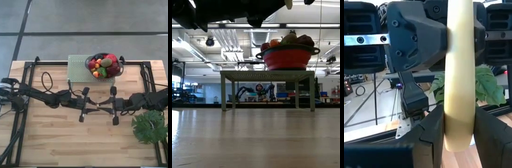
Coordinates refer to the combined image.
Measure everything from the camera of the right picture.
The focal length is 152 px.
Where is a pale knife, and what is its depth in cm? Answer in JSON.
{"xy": [458, 88], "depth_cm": 8.4}
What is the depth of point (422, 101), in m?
0.484
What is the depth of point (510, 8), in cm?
15.1
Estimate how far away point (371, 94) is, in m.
4.166
